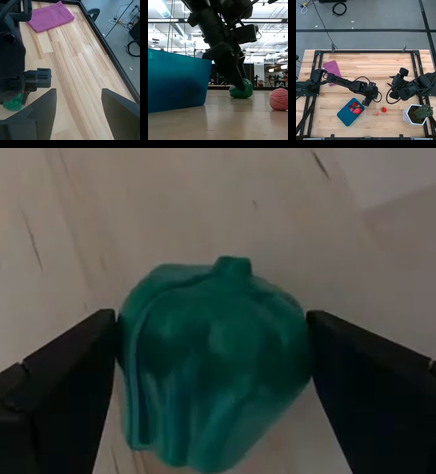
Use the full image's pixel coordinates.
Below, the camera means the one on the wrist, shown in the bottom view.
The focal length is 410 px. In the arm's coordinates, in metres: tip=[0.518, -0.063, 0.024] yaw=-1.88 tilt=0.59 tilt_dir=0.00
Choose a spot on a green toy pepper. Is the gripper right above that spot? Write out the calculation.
Green toy pepper: pixel (212, 361)
Going straight down, the gripper lands at: (211, 332)
Offset right in the image ≈ 0.001 m
Offset up in the image ≈ -0.007 m
Image right, in the arm's axes = (cos(yaw), sin(yaw)) = (cos(-1.88), sin(-1.88)) = (-0.304, -0.953)
Image up, in the arm's axes = (-sin(yaw), cos(yaw)) = (0.953, -0.304)
Move = offset right * image right + offset up * image up = 0.001 * (-0.304, -0.953) + (-0.007) * (0.953, -0.304) = (-0.007, 0.001) m
New position = tip + move = (0.518, -0.063) + (-0.007, 0.001) = (0.511, -0.062) m
Length of the move = sqrt((-0.007)^2 + 0.001^2) = 0.007 m
Lined up (within 0.02 m)? 0.007 < 0.02, so yes
